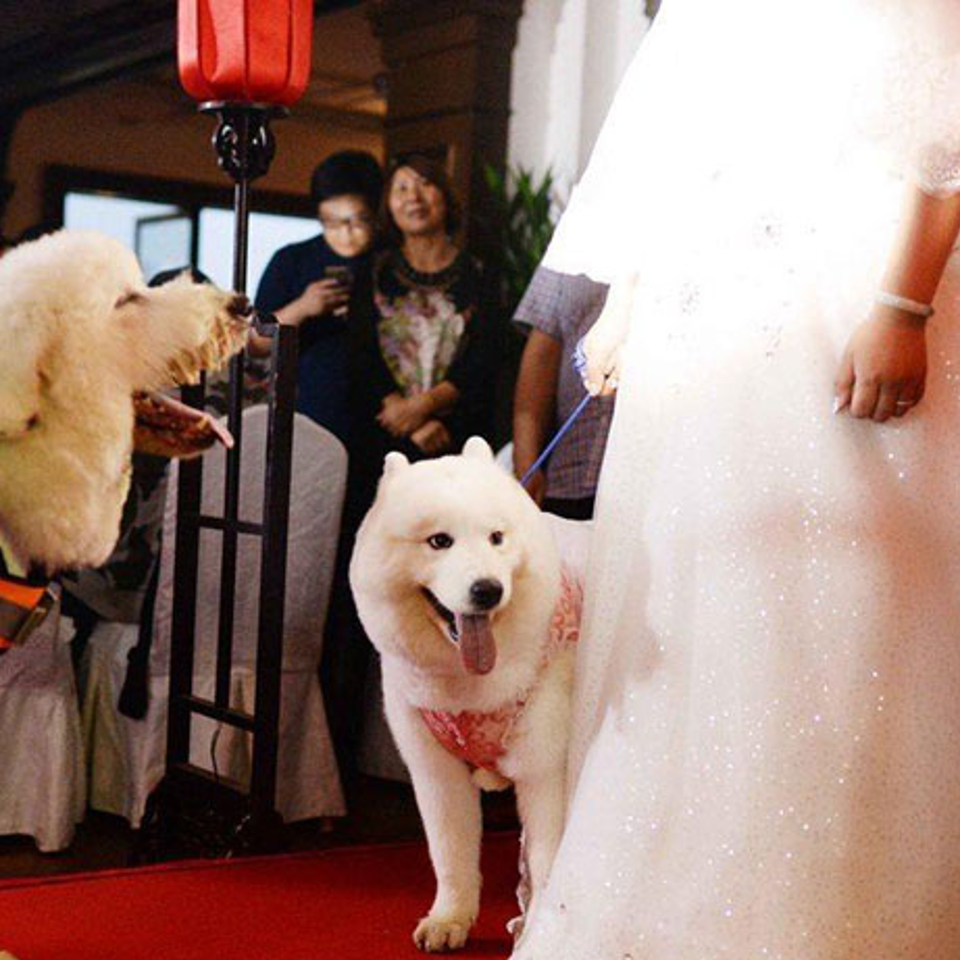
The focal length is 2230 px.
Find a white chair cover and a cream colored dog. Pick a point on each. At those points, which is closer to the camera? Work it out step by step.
White chair cover: at (300, 648), depth ≈ 414.6 cm
Cream colored dog: at (53, 513), depth ≈ 245.9 cm
Comparison: 245.9 < 414.6
Closer to the camera: cream colored dog
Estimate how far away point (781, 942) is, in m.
2.427
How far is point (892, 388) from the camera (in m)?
2.428
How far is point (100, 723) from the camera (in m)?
4.180
